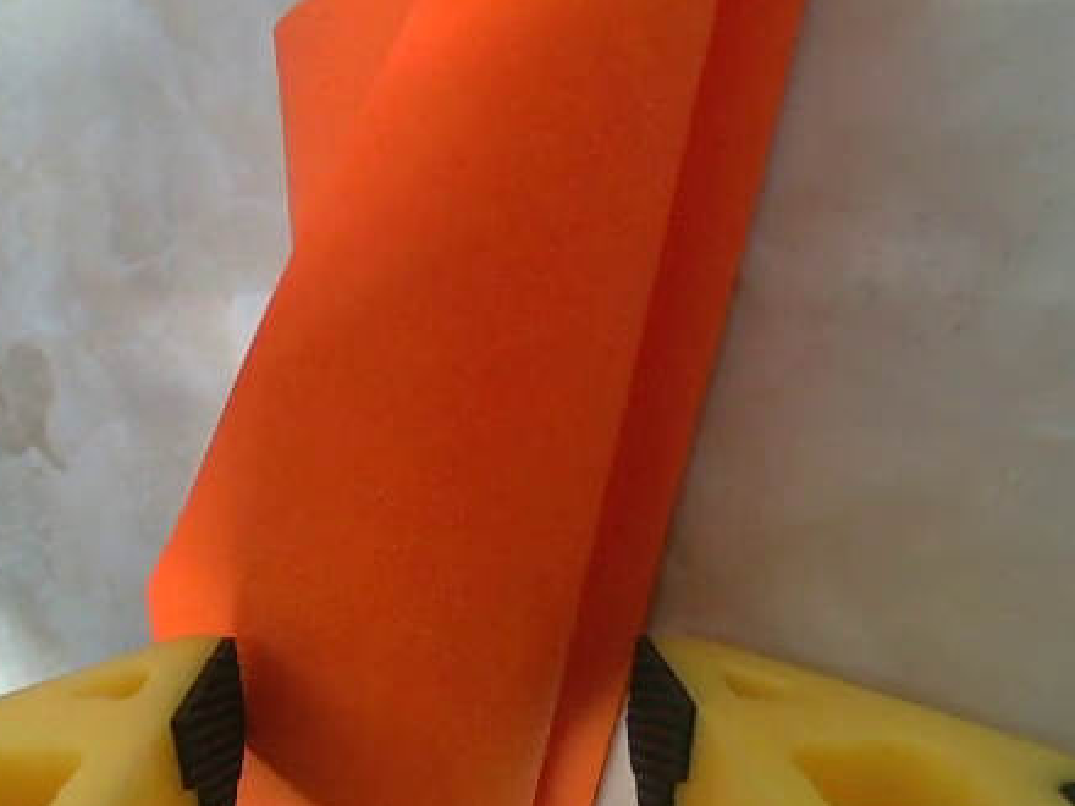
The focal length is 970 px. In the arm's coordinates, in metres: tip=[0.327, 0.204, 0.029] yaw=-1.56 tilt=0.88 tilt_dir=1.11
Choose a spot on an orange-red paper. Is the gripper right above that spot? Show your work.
Orange-red paper: pixel (423, 523)
Spot straight below the gripper: (464, 672)
Gap right in the picture ≈ -0.004 m
Gap up in the picture ≈ 0.015 m
Picture right, in the arm's axes = (cos(yaw), sin(yaw)) = (cos(-1.56), sin(-1.56)) = (0.011, -1.000)
Picture up, in the arm's axes = (-sin(yaw), cos(yaw)) = (1.000, 0.011)
Move = gap right * picture right + gap up * picture up = -0.004 * (0.011, -1.000) + 0.015 * (1.000, 0.011) = (0.015, 0.004) m
Target = tip + move = (0.327, 0.204) + (0.015, 0.004) = (0.342, 0.208) m
Distance to move = sqrt(0.015^2 + 0.004^2) = 0.016 m
Lined up (within 0.02 m)? 0.016 < 0.02, so yes
